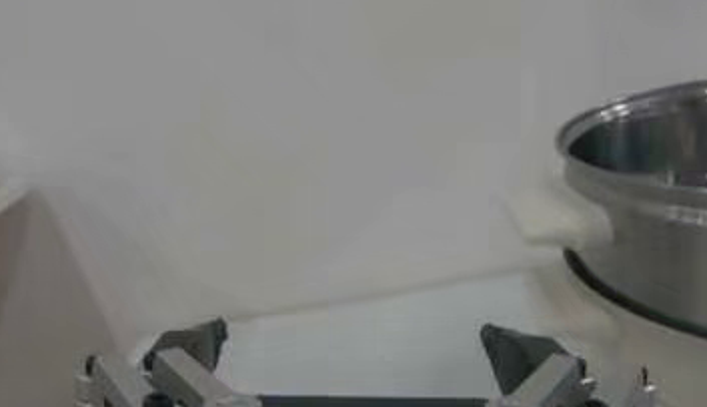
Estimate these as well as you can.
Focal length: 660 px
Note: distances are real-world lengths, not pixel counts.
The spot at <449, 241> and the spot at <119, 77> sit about 40 centimetres from each other.
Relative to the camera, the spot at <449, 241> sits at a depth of 74 centimetres.
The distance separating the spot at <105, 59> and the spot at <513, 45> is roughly 42 centimetres.
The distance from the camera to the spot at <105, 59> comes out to 67 centimetres.
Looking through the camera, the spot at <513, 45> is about 68 centimetres away.
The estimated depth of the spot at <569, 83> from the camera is 69 centimetres.
